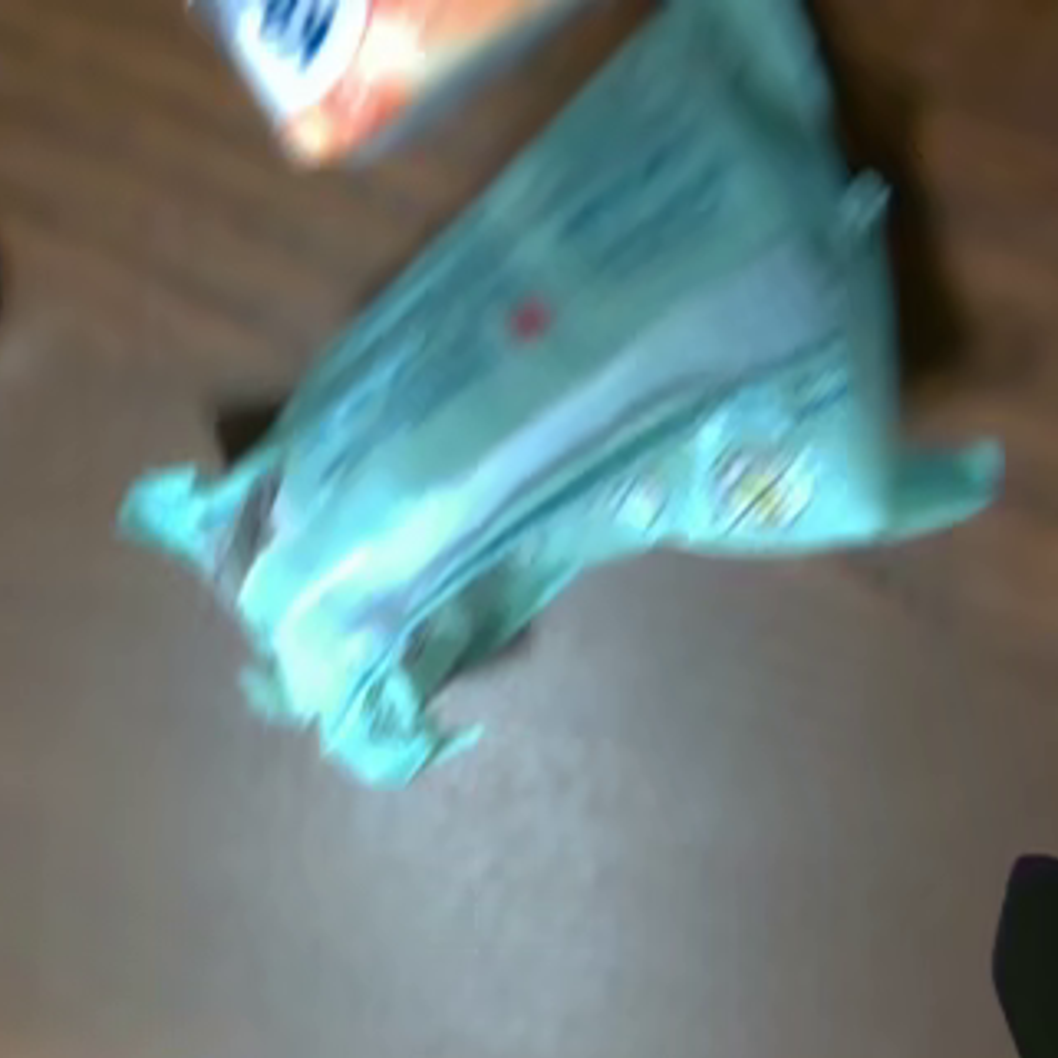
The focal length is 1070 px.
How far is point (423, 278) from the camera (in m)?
0.152
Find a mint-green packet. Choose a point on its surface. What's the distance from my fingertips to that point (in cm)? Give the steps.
Where the fingertips would meet: pixel (413, 981), depth ≈ 9.5 cm
Mint-green packet: pixel (604, 393), depth ≈ 13.3 cm
Forward = object depth − fingertip depth = 13.3 − 9.5 = 3.8 cm
Right of the fingertips ≈ 2.4 cm
Down from the fingertips ≈ -5.9 cm
Straight-line distance = √(forward² + right² + down²) = √(3.8² + 2.4² + (-5.9)²) = 7.4 cm
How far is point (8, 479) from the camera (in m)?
0.213
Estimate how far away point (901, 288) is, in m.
0.153
